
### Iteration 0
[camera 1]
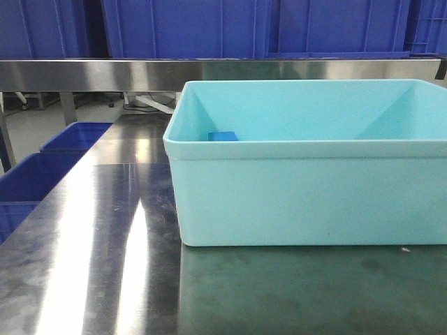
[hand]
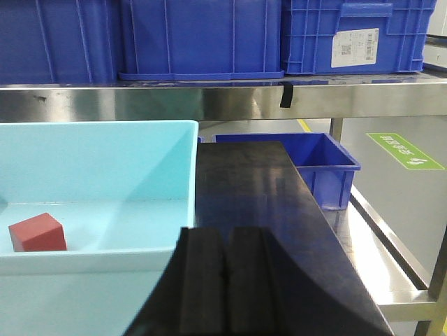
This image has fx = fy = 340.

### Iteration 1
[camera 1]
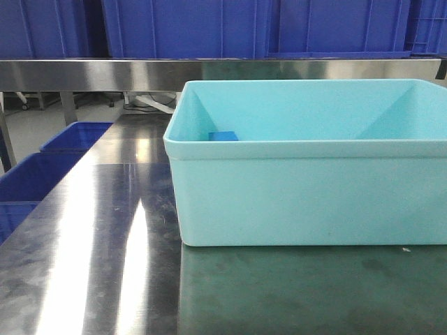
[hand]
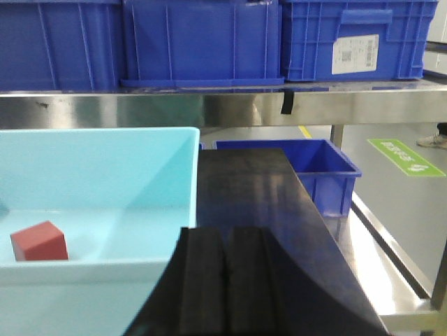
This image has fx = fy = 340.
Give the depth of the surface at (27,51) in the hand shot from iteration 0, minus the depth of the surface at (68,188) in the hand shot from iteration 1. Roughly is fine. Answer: 19 centimeters
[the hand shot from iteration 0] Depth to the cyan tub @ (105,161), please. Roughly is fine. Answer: 41 centimeters

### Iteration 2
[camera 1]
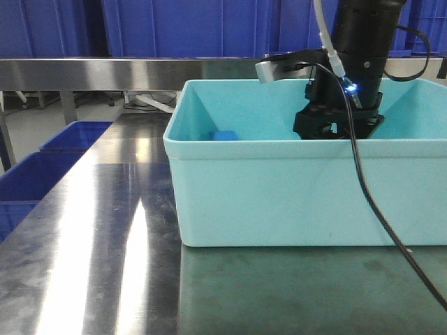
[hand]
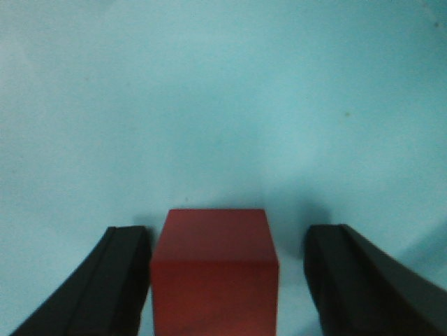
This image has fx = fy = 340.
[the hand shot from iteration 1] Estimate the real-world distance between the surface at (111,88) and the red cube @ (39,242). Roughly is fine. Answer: 40 centimeters
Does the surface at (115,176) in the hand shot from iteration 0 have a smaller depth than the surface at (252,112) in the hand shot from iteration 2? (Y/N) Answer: N
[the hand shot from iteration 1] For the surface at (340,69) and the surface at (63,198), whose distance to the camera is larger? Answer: the surface at (340,69)
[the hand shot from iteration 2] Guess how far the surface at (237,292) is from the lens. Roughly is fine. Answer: 10 centimeters
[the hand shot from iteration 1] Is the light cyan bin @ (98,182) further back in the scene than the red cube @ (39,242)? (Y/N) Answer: Y
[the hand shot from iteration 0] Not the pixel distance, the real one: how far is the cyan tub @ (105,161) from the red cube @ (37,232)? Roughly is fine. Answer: 12 centimeters
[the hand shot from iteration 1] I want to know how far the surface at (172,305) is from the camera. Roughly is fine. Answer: 8 centimeters
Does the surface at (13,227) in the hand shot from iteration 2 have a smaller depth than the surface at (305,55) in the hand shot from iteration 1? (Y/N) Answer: Y
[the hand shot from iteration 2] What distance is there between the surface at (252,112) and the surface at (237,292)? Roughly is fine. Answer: 6 centimeters
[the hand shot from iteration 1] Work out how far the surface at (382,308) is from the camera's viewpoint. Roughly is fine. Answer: 81 centimeters
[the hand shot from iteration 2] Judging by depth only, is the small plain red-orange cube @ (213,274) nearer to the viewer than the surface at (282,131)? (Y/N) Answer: Y
